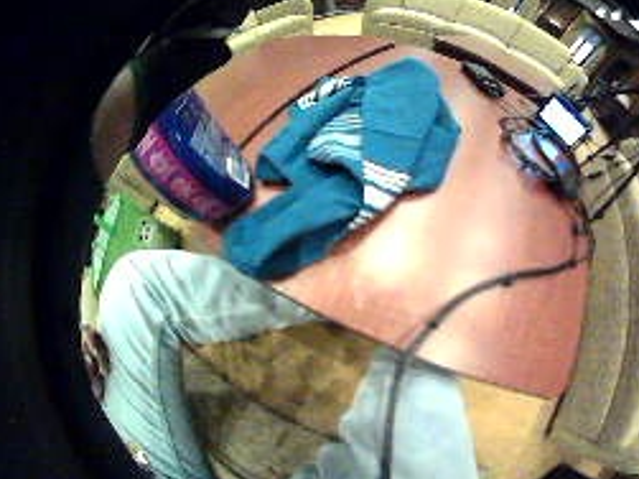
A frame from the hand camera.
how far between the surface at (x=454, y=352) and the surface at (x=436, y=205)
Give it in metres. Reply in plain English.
I'd say 0.180 m.
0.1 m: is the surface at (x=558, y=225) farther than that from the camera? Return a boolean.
true
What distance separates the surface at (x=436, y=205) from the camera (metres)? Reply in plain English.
Close to 0.231 m.
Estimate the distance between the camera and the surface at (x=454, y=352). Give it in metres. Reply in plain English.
0.162 m.
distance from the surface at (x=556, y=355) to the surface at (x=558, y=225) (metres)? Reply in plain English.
It comes to 0.205 m.
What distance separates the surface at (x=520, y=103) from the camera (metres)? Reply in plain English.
Approximately 0.287 m.
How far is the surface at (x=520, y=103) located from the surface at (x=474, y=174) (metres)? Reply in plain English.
They're about 0.399 m apart.
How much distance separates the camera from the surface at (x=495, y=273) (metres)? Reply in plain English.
It's about 0.182 m away.
